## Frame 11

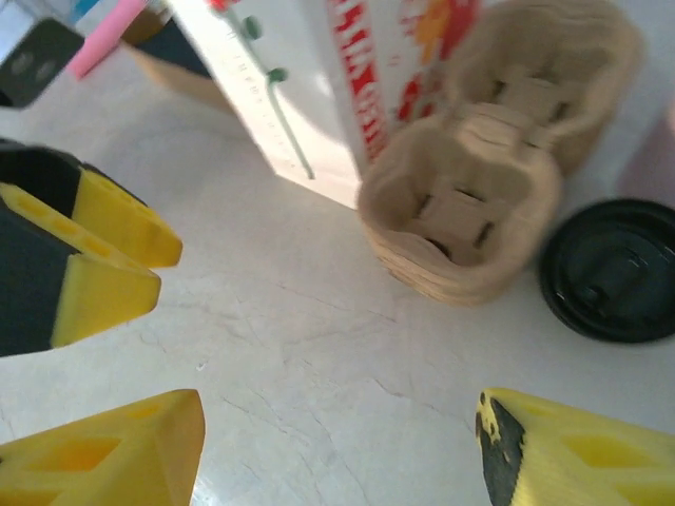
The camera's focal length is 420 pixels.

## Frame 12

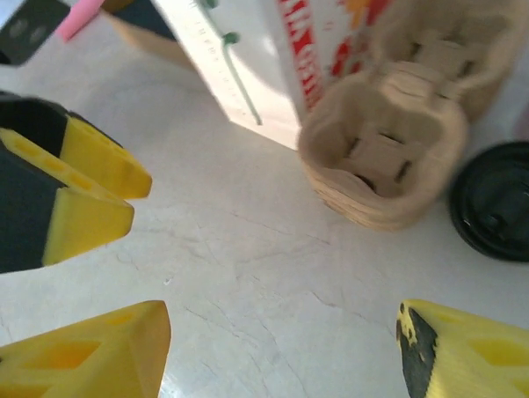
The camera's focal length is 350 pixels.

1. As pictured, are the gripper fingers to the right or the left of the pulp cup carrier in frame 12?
left
